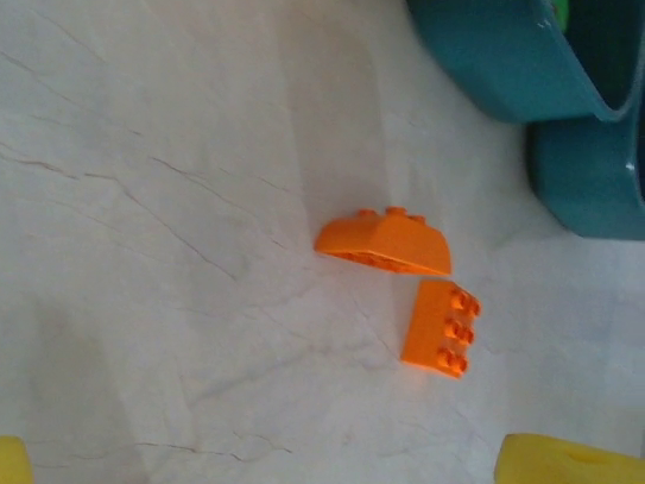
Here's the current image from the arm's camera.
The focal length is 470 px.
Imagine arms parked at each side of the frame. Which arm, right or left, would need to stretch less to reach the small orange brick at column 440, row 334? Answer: Right.
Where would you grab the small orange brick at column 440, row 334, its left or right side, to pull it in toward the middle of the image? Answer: Left.
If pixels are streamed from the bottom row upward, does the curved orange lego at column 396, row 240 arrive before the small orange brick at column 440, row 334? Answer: No.
